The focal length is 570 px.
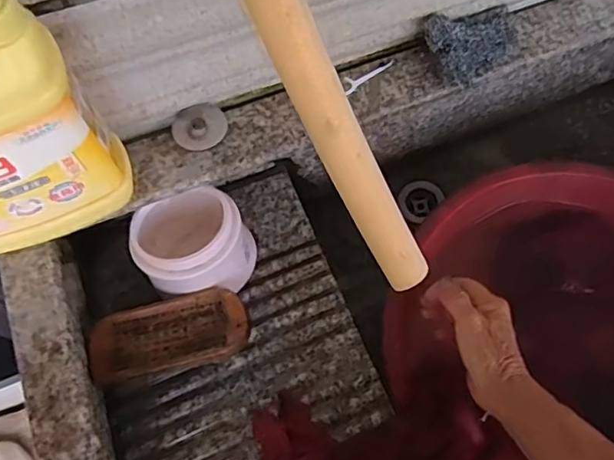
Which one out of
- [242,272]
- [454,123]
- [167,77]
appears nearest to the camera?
[167,77]

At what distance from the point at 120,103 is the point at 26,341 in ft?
0.640

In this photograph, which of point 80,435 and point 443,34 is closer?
point 80,435

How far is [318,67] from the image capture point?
0.745 feet

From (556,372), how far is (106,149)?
1.603 ft

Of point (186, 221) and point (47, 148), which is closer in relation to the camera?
point (47, 148)

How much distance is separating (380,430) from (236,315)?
6.11 inches

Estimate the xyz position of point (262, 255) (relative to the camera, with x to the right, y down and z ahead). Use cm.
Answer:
(-4.2, 2.5, 57.2)

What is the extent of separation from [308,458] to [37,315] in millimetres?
232

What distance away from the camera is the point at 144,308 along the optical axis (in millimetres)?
515

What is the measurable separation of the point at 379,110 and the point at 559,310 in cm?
29.2

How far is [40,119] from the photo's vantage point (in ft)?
1.190

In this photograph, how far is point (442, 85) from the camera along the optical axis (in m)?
0.516

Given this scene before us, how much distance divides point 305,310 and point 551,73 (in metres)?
0.424

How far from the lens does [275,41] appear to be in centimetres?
22.0

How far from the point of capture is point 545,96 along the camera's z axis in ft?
2.308

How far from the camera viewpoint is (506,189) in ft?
1.906

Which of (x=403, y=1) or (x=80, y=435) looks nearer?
(x=80, y=435)

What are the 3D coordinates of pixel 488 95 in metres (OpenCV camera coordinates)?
(0.217, -0.161, 0.651)

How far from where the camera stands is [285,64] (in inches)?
8.88

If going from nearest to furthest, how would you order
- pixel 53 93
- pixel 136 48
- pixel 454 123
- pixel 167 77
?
1. pixel 53 93
2. pixel 136 48
3. pixel 167 77
4. pixel 454 123

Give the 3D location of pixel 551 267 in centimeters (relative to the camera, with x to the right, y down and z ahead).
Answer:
(26.4, 4.1, 58.7)

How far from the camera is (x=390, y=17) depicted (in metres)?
0.489
